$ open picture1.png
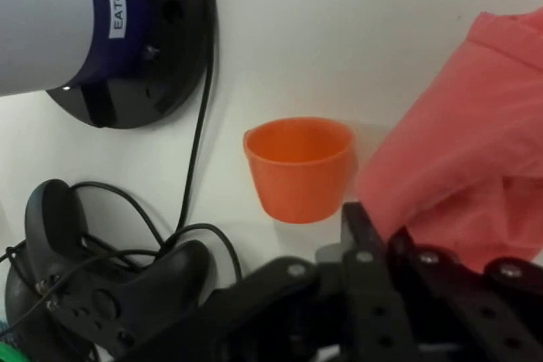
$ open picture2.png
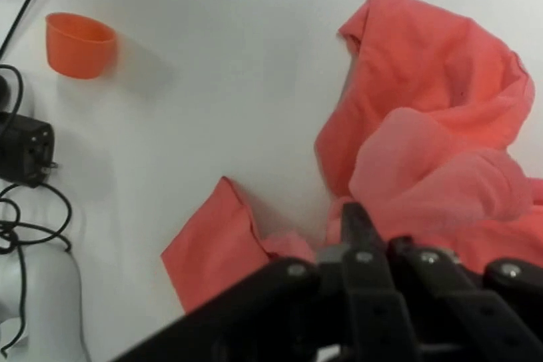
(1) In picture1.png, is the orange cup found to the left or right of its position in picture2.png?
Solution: right
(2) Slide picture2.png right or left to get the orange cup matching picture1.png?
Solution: right
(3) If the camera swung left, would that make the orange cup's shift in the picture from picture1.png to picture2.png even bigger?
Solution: no
